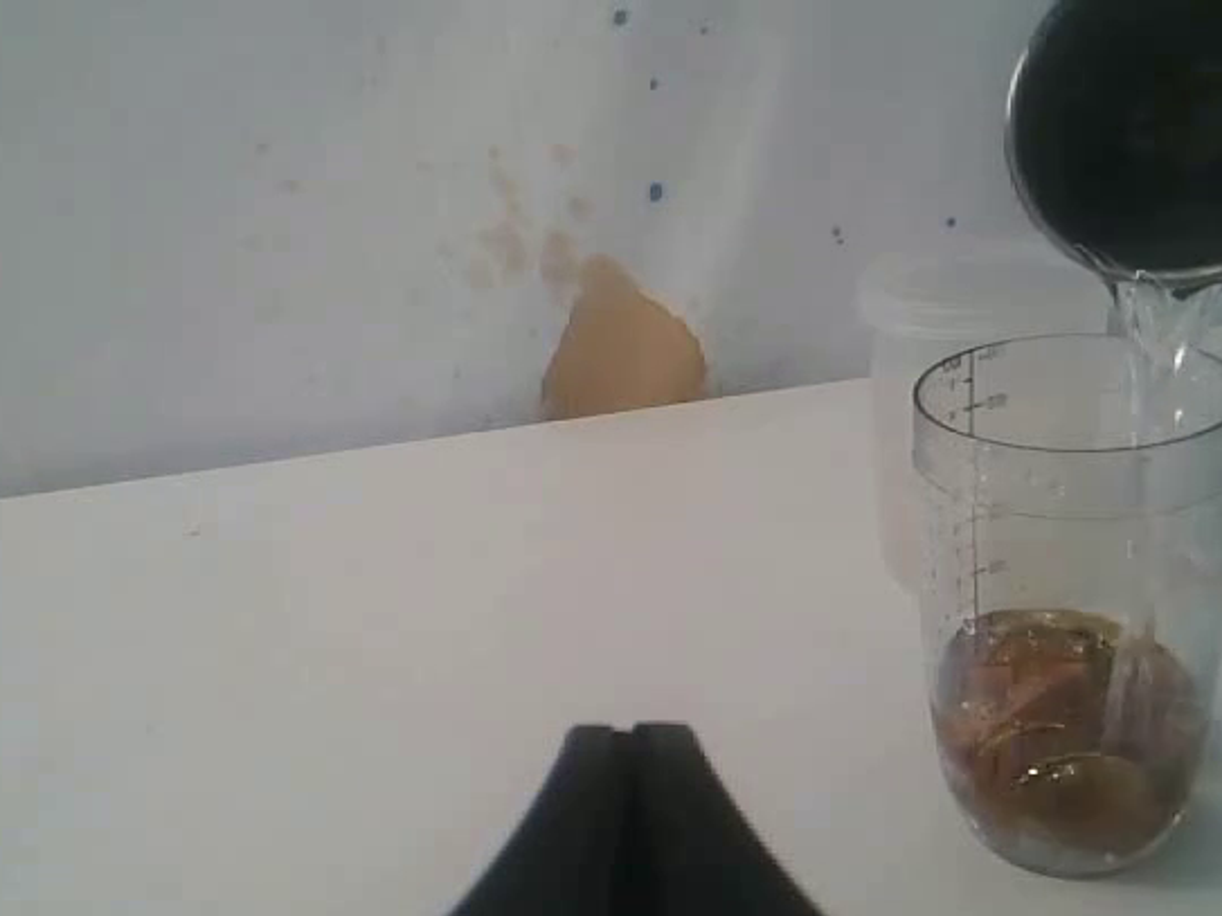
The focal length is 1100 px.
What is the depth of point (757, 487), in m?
0.60
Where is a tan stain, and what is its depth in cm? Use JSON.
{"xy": [620, 349], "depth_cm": 72.1}
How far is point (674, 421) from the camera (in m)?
0.69
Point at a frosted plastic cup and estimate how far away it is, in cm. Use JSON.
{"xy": [937, 316], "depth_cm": 41.7}
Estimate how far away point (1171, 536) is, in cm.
28.0
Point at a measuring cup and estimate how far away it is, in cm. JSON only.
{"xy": [1076, 611], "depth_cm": 29.3}
